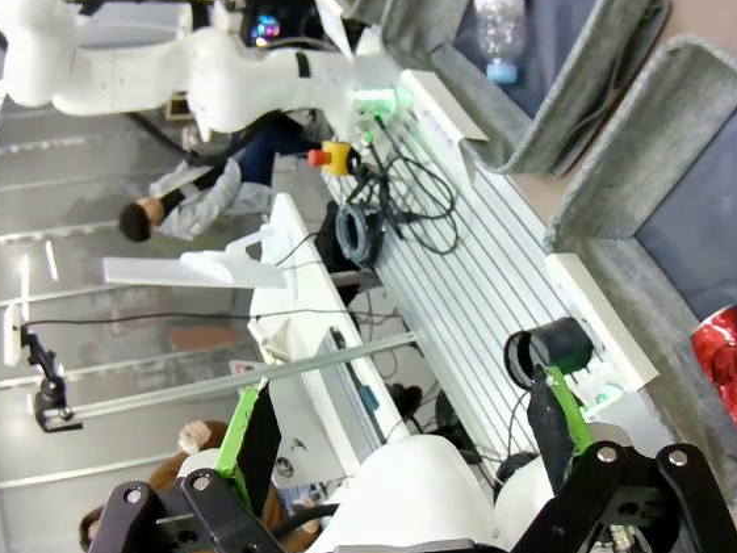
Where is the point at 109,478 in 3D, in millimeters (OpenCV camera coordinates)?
(-1293, 997, 1983)

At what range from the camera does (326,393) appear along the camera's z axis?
1.06m

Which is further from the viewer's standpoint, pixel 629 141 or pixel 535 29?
pixel 535 29

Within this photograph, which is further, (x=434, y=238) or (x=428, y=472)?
(x=434, y=238)

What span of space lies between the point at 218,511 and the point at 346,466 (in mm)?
1016

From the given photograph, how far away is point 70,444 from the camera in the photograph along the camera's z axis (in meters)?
1.99

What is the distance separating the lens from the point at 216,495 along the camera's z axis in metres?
0.09

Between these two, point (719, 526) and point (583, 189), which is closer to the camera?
point (719, 526)

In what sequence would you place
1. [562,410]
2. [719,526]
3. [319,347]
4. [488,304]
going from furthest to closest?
[319,347]
[488,304]
[562,410]
[719,526]

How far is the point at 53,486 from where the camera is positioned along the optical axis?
71.61 inches

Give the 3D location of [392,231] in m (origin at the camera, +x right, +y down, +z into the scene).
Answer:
(0.049, -0.092, 0.983)

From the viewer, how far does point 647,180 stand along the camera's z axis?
1.173ft

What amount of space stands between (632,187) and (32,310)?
118.35 inches

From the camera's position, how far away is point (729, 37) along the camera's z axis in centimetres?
27.5

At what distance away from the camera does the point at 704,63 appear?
0.835 feet

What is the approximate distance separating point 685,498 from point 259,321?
134.1cm

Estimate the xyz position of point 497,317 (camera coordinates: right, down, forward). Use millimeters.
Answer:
(205, 65, 739)

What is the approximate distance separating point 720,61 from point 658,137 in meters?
0.10

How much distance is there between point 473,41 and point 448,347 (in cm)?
53.8

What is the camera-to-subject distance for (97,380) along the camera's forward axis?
2.30m

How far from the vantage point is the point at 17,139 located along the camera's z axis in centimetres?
296.8

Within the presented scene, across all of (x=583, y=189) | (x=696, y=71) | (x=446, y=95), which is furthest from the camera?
(x=446, y=95)

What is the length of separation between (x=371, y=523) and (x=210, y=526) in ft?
1.00
